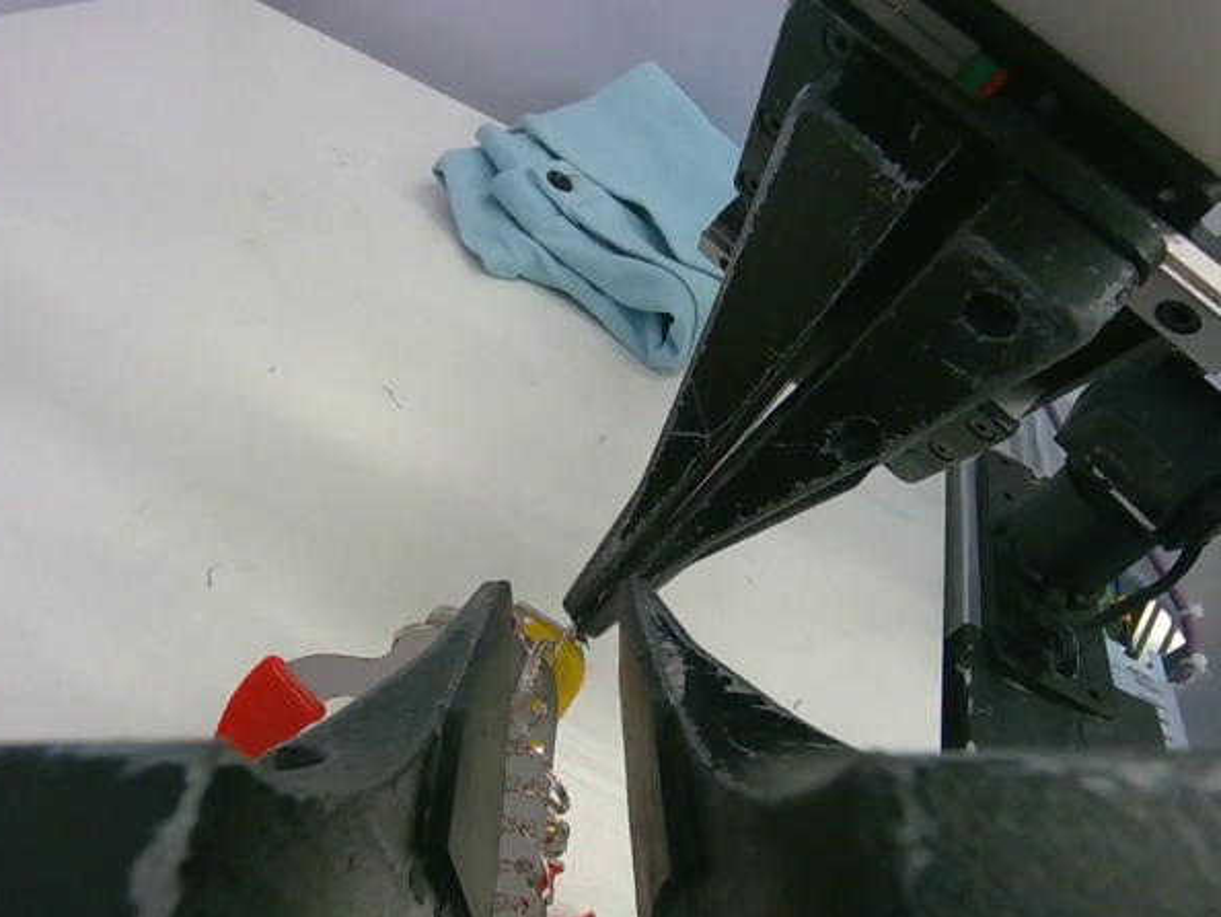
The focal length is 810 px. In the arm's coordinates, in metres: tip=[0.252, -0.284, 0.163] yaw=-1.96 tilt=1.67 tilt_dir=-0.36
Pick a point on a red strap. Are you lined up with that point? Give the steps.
Red strap: at (260, 730)
Spot straight below the gripper: (428, 890)
Gap right in the image ≈ -0.054 m
Gap up in the image ≈ 0.006 m
Image right, in the arm's axes = (cos(yaw), sin(yaw)) = (cos(-1.96), sin(-1.96)) = (-0.379, -0.925)
Image up, in the arm's axes = (-sin(yaw), cos(yaw)) = (0.925, -0.379)
Move = gap right × image right + gap up × image up = -0.054 × (-0.379, -0.925) + 0.006 × (0.925, -0.379) = (0.026, 0.048) m
New position = tip + move = (0.252, -0.284) + (0.026, 0.048) = (0.278, -0.236) m
Distance to move = √(0.026² + 0.048²) = 0.055 m
Lined up (within 0.02 m)? 0.055 ≥ 0.02, so no
